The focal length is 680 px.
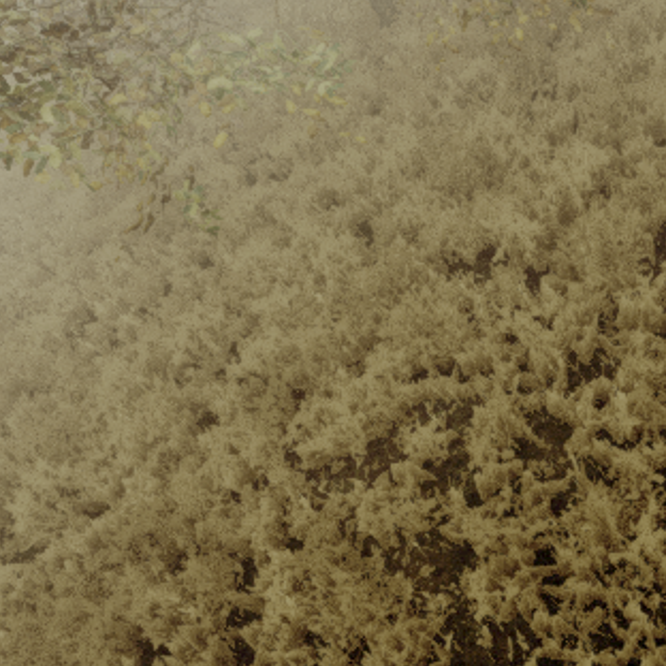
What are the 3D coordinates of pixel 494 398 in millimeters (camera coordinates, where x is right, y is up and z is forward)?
(1220, -467, 5075)

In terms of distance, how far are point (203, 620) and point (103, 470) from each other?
2.01 meters

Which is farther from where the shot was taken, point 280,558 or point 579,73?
point 579,73

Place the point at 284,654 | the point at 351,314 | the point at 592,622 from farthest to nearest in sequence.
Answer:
1. the point at 351,314
2. the point at 284,654
3. the point at 592,622

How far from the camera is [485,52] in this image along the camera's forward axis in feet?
24.6

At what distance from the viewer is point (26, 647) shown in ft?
18.1

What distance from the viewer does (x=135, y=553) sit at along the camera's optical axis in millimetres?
6156

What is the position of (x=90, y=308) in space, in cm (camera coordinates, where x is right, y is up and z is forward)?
(-270, 32, 797)

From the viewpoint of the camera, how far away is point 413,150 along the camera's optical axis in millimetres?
7160

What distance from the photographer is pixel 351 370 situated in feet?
20.4

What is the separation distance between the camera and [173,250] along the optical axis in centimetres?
806

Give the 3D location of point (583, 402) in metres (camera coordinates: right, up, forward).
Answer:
(1.81, -0.48, 4.82)

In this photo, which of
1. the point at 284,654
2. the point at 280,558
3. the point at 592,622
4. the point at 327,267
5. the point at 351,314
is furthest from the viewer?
the point at 327,267

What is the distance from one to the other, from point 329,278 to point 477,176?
1769 millimetres

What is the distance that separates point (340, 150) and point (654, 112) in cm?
318

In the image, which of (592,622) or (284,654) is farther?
(284,654)

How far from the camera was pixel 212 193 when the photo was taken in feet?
26.5

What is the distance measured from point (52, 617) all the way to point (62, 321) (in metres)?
3.72

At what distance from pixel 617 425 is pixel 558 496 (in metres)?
0.66

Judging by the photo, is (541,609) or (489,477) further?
(489,477)

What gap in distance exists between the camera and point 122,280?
828cm

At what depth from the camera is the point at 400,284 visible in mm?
5916

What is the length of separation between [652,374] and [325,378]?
2702 millimetres
